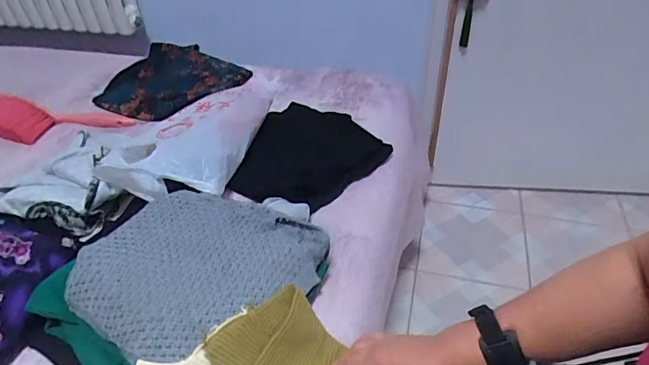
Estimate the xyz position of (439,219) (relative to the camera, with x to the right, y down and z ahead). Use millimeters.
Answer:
(348, 111, 1351)

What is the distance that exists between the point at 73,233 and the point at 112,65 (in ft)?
2.327

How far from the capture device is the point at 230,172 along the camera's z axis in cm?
84.2

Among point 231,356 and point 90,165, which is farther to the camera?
point 90,165

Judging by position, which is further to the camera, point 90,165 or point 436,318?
point 436,318

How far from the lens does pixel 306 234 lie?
0.628 metres

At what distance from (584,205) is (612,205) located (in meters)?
0.076

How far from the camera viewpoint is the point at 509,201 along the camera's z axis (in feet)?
4.654

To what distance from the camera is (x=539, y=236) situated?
1275 millimetres

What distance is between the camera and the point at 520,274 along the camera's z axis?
3.977 feet

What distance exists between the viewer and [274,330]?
1.743ft

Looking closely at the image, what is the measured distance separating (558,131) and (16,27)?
6.750 feet

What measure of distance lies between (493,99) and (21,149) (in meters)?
1.281

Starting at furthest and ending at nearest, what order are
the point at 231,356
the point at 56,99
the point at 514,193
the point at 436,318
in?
the point at 514,193 > the point at 56,99 > the point at 436,318 > the point at 231,356

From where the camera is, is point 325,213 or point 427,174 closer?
point 325,213

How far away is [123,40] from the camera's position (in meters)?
1.703

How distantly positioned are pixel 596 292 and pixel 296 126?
0.630m

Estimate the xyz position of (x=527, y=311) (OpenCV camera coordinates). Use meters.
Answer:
(0.195, 0.125, 0.431)

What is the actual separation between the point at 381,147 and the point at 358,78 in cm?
36.3

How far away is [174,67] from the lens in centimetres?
121.6

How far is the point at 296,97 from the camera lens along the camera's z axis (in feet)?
3.699

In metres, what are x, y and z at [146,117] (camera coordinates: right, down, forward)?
(-0.431, -0.158, 1.084)

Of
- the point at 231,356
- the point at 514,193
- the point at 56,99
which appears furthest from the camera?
the point at 514,193
